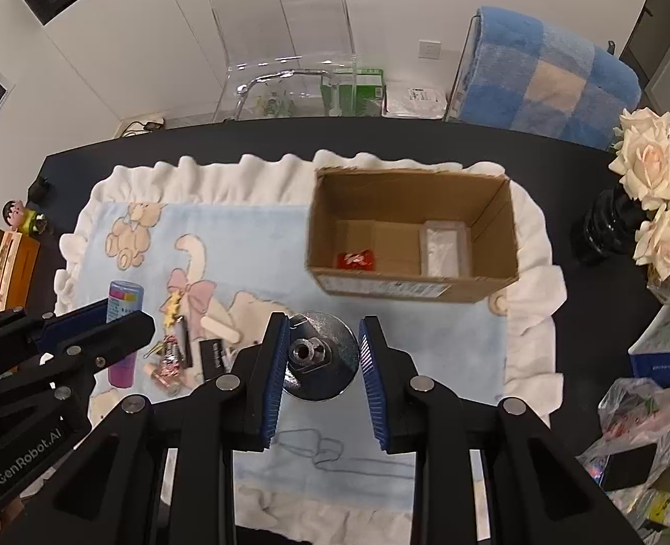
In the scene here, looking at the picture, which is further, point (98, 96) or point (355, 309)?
point (98, 96)

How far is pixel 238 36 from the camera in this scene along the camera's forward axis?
76.5cm

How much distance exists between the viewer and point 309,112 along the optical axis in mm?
1203

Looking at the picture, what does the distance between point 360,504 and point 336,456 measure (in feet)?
0.233

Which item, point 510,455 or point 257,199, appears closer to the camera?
point 510,455

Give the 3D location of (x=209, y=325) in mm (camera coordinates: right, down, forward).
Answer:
(-155, 68, 365)

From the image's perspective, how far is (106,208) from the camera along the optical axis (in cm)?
43.3

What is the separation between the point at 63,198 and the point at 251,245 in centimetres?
51.9

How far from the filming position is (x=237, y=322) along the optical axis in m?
0.367

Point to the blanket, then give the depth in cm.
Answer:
[421,329], 34.1 cm

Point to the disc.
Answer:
(320, 354)

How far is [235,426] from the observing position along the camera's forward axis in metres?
0.070

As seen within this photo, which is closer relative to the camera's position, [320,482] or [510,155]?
[320,482]

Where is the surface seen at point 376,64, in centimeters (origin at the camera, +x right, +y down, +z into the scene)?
(17.2, -79.7, 101.3)

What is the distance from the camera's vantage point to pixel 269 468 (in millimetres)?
315

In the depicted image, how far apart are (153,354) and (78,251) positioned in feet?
0.851

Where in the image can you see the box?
[414, 285]

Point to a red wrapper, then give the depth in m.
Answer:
[355, 260], 0.353 m

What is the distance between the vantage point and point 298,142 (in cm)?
43.4

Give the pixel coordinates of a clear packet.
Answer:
(442, 247)

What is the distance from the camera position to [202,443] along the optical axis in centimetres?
5.9

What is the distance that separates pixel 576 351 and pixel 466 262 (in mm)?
205
